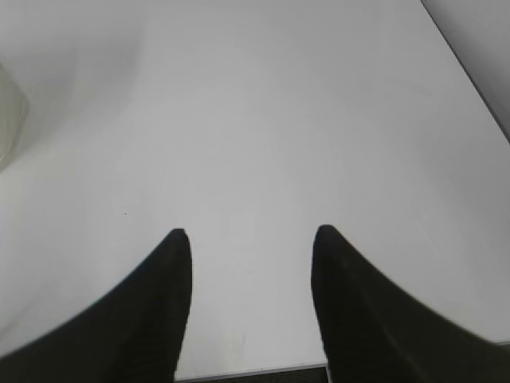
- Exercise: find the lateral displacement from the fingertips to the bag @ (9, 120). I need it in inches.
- 10 inches left
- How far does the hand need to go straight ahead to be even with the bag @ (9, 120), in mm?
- 308 millimetres
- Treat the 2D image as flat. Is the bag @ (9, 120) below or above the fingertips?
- above
